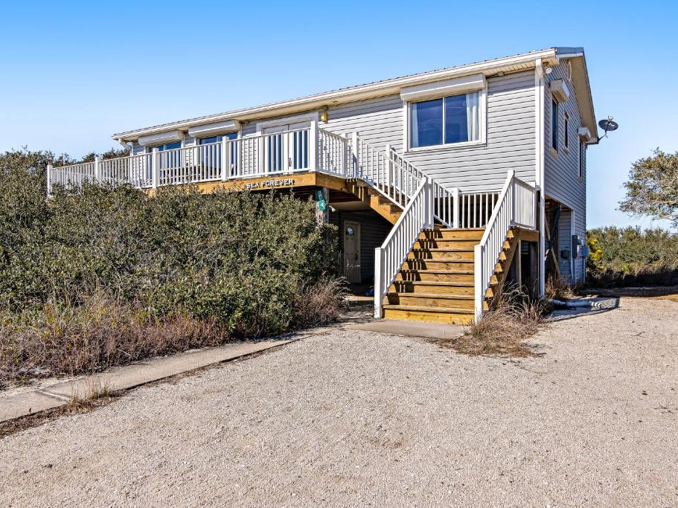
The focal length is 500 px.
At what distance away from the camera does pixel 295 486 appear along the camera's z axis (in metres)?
2.62

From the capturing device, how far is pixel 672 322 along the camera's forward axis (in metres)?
8.25

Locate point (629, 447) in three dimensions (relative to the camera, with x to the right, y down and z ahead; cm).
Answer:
(181, 120, 314)

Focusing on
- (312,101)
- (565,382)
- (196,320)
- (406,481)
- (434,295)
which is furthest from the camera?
(312,101)

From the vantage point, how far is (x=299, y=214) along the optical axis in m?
9.16

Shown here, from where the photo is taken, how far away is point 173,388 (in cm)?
428

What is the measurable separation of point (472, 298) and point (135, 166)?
9.51m

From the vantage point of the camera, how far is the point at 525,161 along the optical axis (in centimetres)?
1104

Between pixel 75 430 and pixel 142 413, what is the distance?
46 cm

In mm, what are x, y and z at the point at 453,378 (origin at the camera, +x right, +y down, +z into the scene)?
(1069, 1165, 4704)

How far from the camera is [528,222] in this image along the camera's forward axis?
10.2 m

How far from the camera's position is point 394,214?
10477mm

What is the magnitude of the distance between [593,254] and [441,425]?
19.6 m

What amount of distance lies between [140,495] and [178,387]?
73.7 inches

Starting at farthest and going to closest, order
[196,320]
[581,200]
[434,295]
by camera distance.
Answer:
[581,200] > [434,295] > [196,320]

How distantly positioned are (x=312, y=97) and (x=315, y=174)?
12.1ft

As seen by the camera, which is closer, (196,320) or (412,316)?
(196,320)

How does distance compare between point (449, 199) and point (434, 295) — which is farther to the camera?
point (449, 199)

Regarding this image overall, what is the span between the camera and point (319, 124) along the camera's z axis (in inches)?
533

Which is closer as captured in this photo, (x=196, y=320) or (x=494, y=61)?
(x=196, y=320)

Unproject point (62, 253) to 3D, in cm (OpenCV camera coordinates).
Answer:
(-371, -1, 676)

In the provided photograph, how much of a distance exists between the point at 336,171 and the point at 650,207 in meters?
12.1

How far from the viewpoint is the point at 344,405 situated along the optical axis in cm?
393
